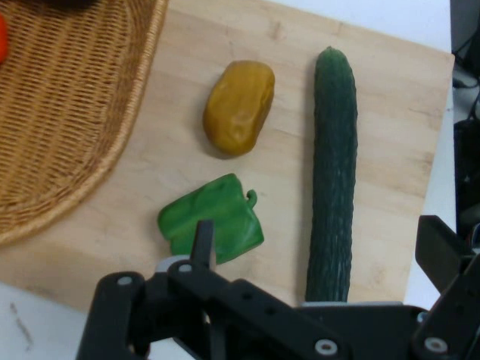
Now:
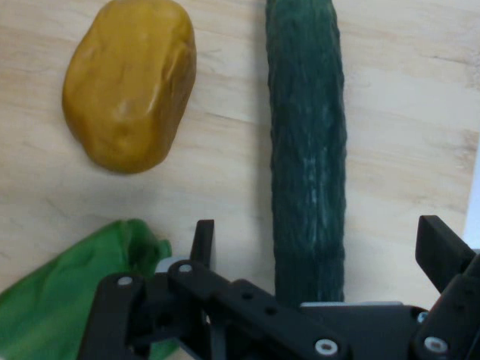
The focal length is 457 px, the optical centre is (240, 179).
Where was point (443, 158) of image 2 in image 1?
[412, 166]
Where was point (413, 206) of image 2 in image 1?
[394, 191]
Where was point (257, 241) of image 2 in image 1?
[302, 202]
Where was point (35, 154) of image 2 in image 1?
[175, 142]
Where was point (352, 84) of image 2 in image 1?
[361, 120]
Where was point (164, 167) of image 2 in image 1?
[249, 156]
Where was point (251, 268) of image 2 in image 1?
[298, 217]
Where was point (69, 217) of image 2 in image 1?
[193, 179]
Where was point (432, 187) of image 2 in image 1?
[405, 181]
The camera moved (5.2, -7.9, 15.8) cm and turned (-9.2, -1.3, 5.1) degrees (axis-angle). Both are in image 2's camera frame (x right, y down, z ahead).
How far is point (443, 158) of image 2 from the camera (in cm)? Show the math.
Same point in image 1: (412, 166)
Lens distortion: small
Without the rotation = (412, 166) rotated by (9.2, 1.3, -5.1) degrees = (422, 75)
Shift in y = 75 - 158 = -83 px
Pixels from centre = 75 - 179 = -104 px
Depth = (focal length * move down - pixels from centre * move ahead) / shift = (457 * (-7.9) - (-104) * 15.8) / (-83) = (-3610.3 - (-1643.2)) / (-83) = -1967.1 / (-83) = 23.7 cm
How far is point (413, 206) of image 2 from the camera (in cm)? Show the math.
Same point in image 1: (394, 191)
Lens distortion: small
Without the rotation = (394, 191) rotated by (9.2, 1.3, -5.1) degrees = (405, 103)
Shift in y = 103 - 206 = -103 px
Pixels from centre = 103 - 179 = -76 px
Depth = (focal length * move down - pixels from centre * move ahead) / shift = (457 * (-7.9) - (-76) * 15.8) / (-103) = (-3610.3 - (-1200.8)) / (-103) = -2409.5 / (-103) = 23.4 cm
